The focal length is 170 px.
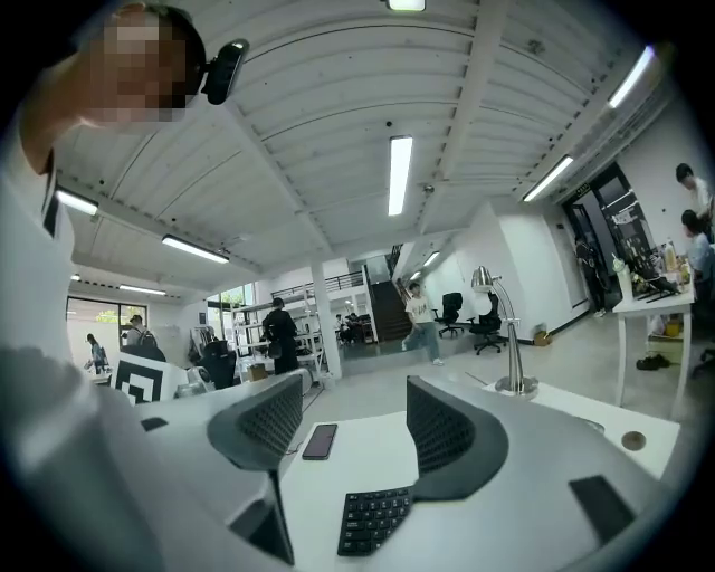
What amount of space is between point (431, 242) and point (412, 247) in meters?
0.778

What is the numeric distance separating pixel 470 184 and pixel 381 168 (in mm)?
1666

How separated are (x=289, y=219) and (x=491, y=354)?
4276mm

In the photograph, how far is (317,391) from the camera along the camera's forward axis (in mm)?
2807

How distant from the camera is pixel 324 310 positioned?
3.650 metres

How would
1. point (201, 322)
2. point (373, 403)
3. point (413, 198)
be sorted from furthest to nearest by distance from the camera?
point (201, 322), point (413, 198), point (373, 403)

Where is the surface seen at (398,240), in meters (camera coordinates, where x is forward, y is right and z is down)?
(3.704, 1.013, -1.209)

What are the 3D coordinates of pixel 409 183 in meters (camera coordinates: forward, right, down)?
(2.263, 0.851, -1.685)

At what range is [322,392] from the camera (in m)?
2.734

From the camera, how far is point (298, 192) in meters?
2.083

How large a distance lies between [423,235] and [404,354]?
9.006 ft

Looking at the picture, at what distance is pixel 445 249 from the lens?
16.072 feet

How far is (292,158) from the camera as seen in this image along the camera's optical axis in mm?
1533

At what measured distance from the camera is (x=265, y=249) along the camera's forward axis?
3.308 meters

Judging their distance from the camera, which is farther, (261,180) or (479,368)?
(479,368)

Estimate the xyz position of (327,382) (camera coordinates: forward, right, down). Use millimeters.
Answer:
(2863, -470, 1616)

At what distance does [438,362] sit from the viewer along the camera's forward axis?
2915mm

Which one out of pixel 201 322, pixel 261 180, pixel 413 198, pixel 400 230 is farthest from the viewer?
pixel 201 322

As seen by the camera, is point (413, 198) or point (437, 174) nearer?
point (437, 174)

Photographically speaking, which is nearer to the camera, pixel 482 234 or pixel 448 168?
pixel 448 168

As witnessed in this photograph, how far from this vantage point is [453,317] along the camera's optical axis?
414.8cm

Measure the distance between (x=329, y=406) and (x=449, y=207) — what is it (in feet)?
13.685

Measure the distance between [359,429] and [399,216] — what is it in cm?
343.2
